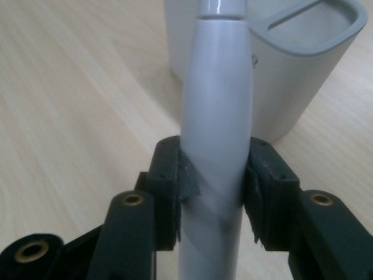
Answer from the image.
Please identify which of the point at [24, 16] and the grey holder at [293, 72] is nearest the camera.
the grey holder at [293, 72]
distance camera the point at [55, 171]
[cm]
22.4 centimeters
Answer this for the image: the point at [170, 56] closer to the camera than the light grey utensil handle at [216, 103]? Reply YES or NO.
NO
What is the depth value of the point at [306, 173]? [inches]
9.0 inches
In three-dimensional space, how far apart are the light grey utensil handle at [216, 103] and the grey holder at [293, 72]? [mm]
93 millimeters
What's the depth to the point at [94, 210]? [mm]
208 millimeters
